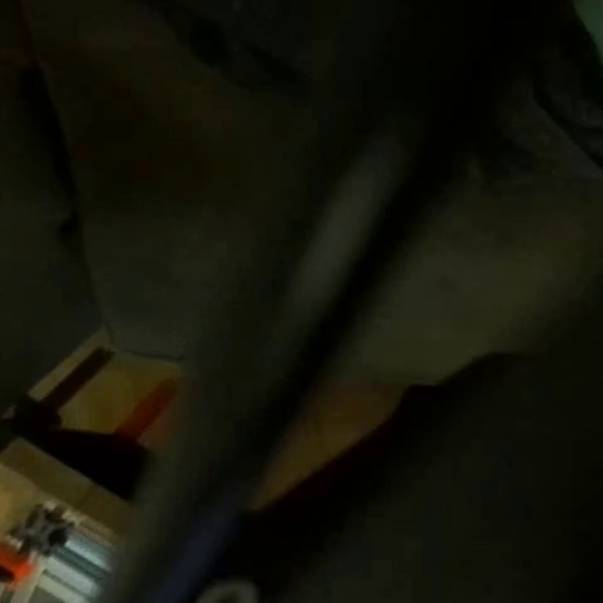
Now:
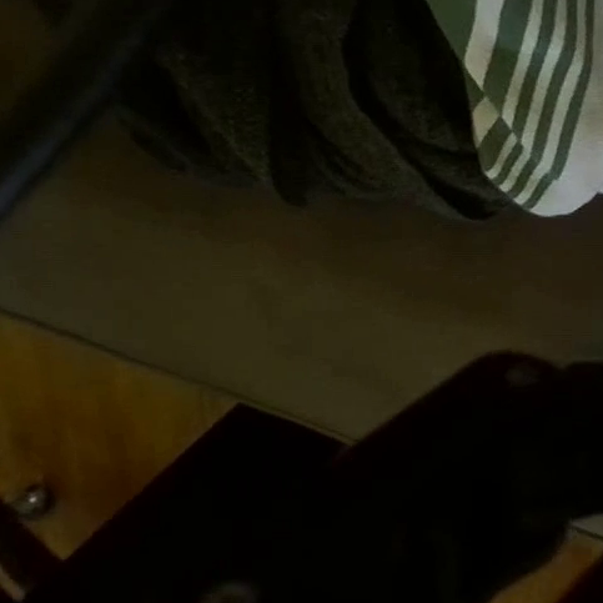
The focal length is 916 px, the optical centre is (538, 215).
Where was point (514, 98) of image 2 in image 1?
out of view
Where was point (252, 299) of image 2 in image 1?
[431, 288]
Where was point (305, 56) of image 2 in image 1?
[495, 82]
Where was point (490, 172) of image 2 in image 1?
out of view
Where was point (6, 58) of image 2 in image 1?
[213, 144]
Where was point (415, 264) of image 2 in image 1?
[563, 226]
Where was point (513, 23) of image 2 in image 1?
out of view
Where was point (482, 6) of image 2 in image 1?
out of view
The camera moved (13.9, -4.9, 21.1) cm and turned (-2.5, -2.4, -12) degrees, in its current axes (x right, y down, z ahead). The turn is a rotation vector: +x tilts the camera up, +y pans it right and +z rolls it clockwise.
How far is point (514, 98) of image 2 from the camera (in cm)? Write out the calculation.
Match in image 1: out of view, so can't triangulate
Estimated depth ≈ 42.2 cm
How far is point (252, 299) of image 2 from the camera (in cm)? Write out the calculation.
Match in image 1: (431, 288)
Lens distortion: small
Without the rotation = (431, 288) rotated by (2.5, 2.4, 12) degrees = (461, 228)
Disparity in x = 461 - 252 = 209 px
Pixels from centre = 461 - 538 = -77 px
Depth = (focal length · move right - pixels from centre · move ahead) / disparity = (916 · 13.9 - (-77) · 21.1) / 209 = (12732.4 - (-1624.7)) / 209 = 14357.1 / 209 = 68.7 cm
